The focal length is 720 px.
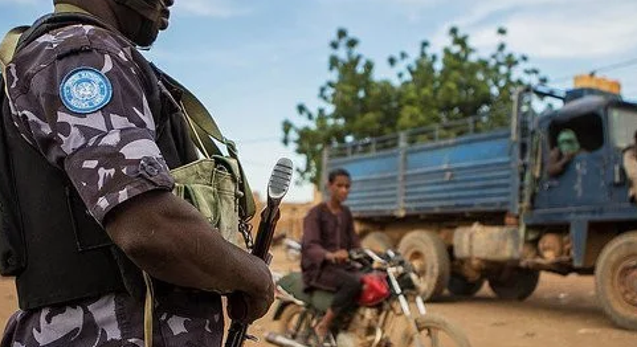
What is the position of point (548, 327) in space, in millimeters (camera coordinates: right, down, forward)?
(2782, 1858, 8768)

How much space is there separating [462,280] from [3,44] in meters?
11.5

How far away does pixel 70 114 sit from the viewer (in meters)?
1.34

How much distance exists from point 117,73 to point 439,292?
10.4 m

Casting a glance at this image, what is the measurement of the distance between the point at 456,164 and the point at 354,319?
5761mm

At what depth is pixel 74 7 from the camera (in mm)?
1592

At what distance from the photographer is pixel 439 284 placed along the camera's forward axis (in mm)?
11198

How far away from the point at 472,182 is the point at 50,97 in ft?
32.1

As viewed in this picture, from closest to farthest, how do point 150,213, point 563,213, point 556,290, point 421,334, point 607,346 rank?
1. point 150,213
2. point 421,334
3. point 607,346
4. point 563,213
5. point 556,290

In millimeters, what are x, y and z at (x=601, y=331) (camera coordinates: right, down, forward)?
(3234, 1802, 8282)

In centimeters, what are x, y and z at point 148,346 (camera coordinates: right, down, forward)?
(-33, 34, 143)

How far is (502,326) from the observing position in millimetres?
9035

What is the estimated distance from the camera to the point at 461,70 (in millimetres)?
22673

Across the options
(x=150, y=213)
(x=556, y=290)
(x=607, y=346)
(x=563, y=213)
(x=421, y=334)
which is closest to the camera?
(x=150, y=213)

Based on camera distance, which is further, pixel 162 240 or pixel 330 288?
pixel 330 288

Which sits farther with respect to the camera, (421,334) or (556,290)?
(556,290)

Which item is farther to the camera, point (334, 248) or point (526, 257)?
point (526, 257)

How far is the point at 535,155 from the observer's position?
384 inches

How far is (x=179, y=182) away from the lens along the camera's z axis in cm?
147

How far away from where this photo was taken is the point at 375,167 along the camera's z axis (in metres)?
12.9

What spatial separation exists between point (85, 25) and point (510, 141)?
9.18 meters

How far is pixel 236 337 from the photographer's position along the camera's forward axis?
180 centimetres

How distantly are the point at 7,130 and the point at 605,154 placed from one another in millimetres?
8448
